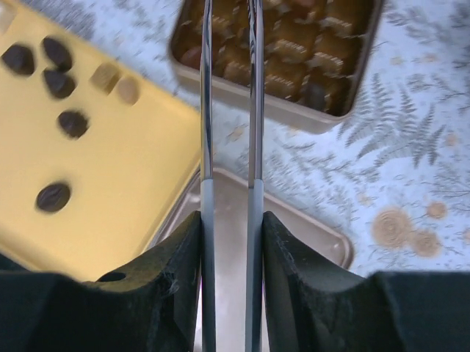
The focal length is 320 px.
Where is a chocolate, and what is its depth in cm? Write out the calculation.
Position in the image: (17, 58)
Edges: (11, 70), (31, 50)
Apparent size = sqrt((31 - 11)^2 + (70 - 50)^2) = 28 px
Physical size ≈ 2.9 cm
Depth = focal length * physical size / apparent size = 320 * 2.9 / 28 = 33.1 cm
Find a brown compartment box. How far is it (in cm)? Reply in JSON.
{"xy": [320, 31], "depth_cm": 31.1}
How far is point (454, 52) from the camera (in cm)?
36.1
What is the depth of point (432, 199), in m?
0.35
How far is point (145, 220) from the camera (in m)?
0.33
